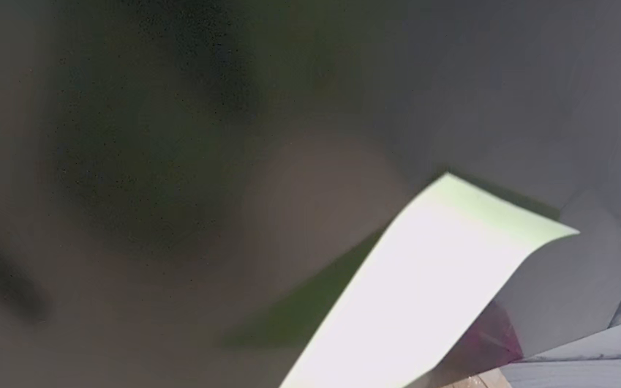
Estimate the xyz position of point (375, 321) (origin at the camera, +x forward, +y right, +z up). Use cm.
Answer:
(12.4, 1.6, -3.2)

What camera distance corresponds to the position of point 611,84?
9.2 centimetres

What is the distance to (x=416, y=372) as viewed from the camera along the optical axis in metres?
0.187

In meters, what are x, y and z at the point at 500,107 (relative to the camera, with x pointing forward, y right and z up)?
(0.080, 0.028, 0.011)

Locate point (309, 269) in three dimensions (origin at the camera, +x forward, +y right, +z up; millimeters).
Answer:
(87, 0, -13)

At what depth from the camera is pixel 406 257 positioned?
104 mm

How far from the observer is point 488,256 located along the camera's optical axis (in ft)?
0.420

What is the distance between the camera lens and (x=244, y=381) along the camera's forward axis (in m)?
0.110

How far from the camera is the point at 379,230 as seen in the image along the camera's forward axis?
0.294 ft

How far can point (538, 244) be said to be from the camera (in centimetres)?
13.9

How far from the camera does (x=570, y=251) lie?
0.522 feet

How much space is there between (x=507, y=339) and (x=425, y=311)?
10.4 centimetres

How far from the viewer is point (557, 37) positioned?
74 mm
